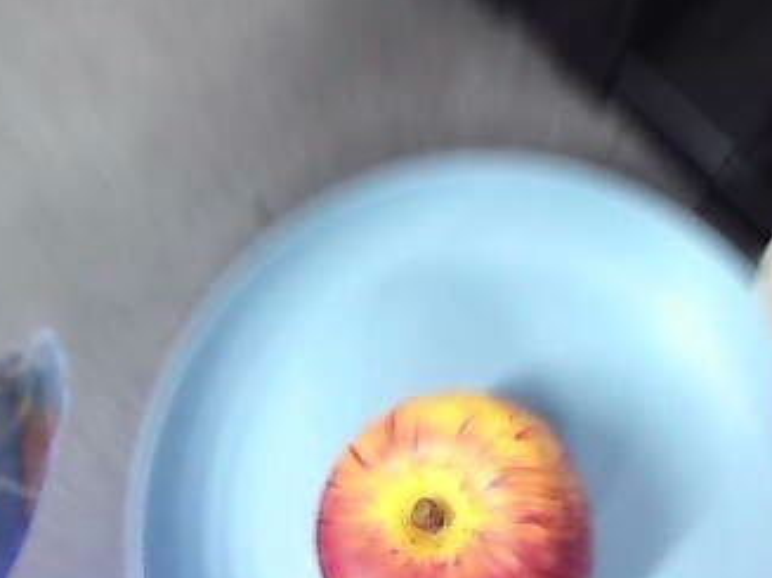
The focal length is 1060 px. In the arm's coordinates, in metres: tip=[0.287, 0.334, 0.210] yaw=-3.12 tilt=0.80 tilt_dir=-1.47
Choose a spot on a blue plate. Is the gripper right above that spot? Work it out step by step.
Blue plate: pixel (275, 381)
Where the gripper would land: (475, 496)
Gap right in the image: about -0.064 m
Gap up in the image: about 0.041 m
Image right, in the arm's axes = (cos(yaw), sin(yaw)) = (cos(-3.12), sin(-3.12)) = (-1.000, -0.022)
Image up, in the arm's axes = (-sin(yaw), cos(yaw)) = (0.022, -1.000)
Move = gap right * image right + gap up * image up = -0.064 * (-1.000, -0.022) + 0.041 * (0.022, -1.000) = (0.065, -0.040) m
Goal = tip + move = (0.287, 0.334) + (0.065, -0.040) = (0.352, 0.294) m
Length of the move = sqrt(0.065^2 + (-0.040)^2) = 0.076 m
Lined up (within 0.02 m)? 0.076 >= 0.02, so no
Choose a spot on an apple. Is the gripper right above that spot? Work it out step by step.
Apple: pixel (449, 524)
Where the gripper would land: (475, 496)
Gap right in the image: about -0.006 m
Gap up in the image: about -0.006 m
Image right, in the arm's axes = (cos(yaw), sin(yaw)) = (cos(-3.12), sin(-3.12)) = (-1.000, -0.022)
Image up, in the arm's axes = (-sin(yaw), cos(yaw)) = (0.022, -1.000)
Move = gap right * image right + gap up * image up = -0.006 * (-1.000, -0.022) + (-0.006) * (0.022, -1.000) = (0.006, 0.006) m
Goal = tip + move = (0.287, 0.334) + (0.006, 0.006) = (0.293, 0.340) m
Length of the move = sqrt(0.006^2 + 0.006^2) = 0.008 m
Lined up (within 0.02 m)? 0.008 < 0.02, so yes
